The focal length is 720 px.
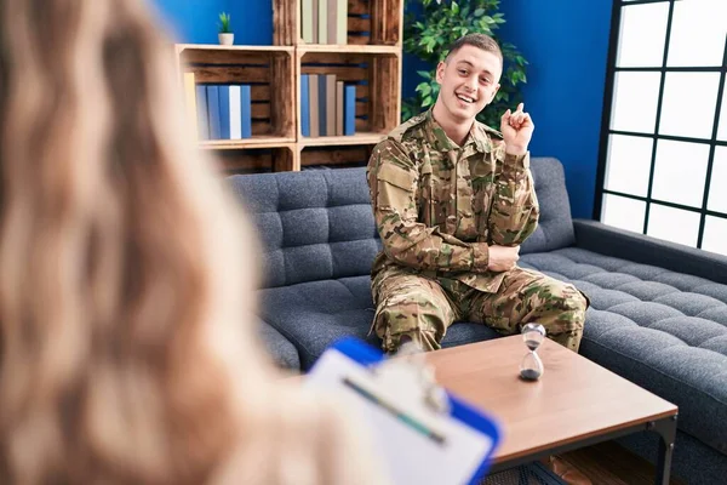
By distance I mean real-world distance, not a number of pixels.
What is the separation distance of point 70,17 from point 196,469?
0.22m

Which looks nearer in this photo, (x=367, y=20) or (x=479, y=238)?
(x=479, y=238)

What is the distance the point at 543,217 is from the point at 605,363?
108 centimetres

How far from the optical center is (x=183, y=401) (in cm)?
34

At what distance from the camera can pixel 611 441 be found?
231cm

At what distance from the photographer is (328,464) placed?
1.26ft

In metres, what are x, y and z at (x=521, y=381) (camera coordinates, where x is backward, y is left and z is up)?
(-1.64, -0.36, -0.32)

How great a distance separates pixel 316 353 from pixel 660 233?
6.65 feet

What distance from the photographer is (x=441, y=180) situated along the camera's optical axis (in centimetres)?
239

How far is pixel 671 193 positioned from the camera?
10.7ft

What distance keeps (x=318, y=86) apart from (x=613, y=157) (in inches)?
57.9

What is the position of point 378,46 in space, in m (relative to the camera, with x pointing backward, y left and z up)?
(-3.47, -0.07, 0.95)

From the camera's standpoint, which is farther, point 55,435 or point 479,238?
point 479,238

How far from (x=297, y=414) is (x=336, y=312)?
1946mm

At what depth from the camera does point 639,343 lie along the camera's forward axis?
2080mm

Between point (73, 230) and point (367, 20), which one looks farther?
point (367, 20)

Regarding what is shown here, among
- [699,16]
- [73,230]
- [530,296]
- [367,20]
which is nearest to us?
[73,230]

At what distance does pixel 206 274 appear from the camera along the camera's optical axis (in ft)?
1.13

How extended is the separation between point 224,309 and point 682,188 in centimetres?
322

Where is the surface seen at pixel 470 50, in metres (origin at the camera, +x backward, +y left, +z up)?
(-2.31, -0.35, 0.62)

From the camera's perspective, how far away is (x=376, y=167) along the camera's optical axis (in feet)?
7.63

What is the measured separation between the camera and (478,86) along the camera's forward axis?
2.30m

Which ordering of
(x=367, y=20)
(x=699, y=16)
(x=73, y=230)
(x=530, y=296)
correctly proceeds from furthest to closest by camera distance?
(x=367, y=20) > (x=699, y=16) > (x=530, y=296) > (x=73, y=230)
